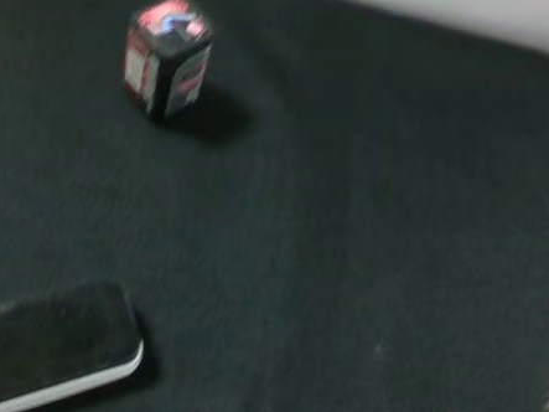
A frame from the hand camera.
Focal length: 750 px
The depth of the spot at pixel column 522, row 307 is 22 in.
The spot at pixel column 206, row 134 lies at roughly 22 in from the camera.
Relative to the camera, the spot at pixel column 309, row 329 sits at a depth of 20 in.
